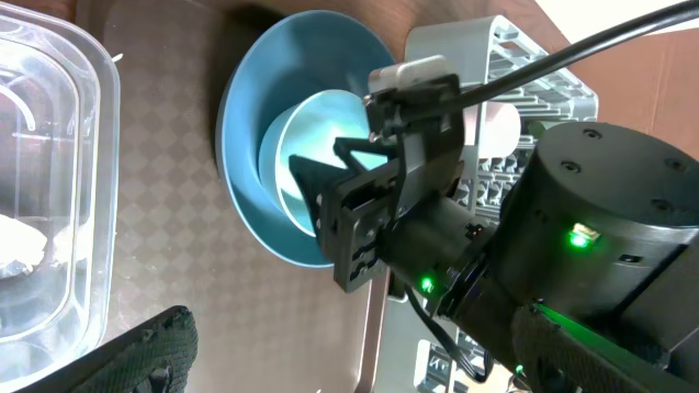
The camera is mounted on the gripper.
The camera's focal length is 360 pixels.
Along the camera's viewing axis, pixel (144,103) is 235 mm out.
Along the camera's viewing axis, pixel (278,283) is 327 mm out.
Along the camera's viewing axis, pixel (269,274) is 319 mm out.
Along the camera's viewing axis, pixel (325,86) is 335 mm out.
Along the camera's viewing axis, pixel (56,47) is 193 mm out.
